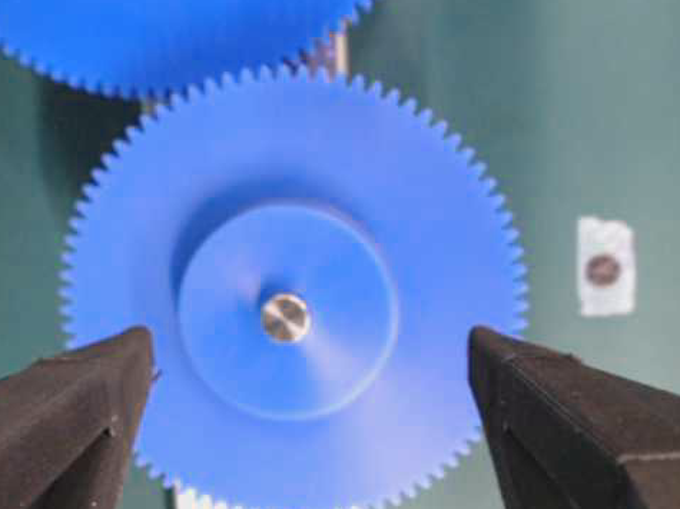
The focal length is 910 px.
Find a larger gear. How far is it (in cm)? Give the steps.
Position in the image: (309, 205)
Edges: (68, 267), (522, 318)
Span in pixels = sqrt((522 - 68)^2 + (318 - 267)^2) = 457 px
True span ≈ 11.9 cm
Distance = focal length * true span / span in pixels = 910 * 11.9 / 457 = 23.7 cm
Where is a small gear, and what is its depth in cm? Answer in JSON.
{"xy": [112, 32], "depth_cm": 24.1}
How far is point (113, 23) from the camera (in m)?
0.241
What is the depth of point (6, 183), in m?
0.298
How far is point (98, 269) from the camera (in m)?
0.238
